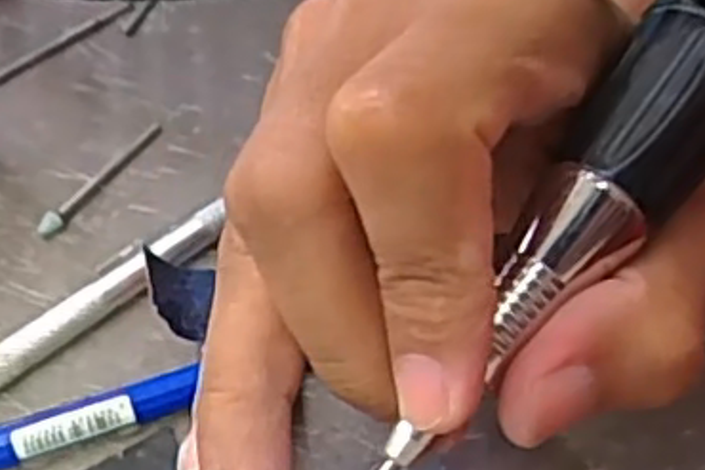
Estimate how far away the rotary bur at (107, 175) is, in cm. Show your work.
Edge pixels: (38, 236), (162, 132)
Actual size ≈ 4.0 cm
Size in pixels = √((162 − 38)² + (236 − 132)²) = 162 px
Focal length ≈ 1080 px
Distance from the camera = focal length × actual size / size in pixels = 1080 × 4.0 / 162 = 26.7 cm
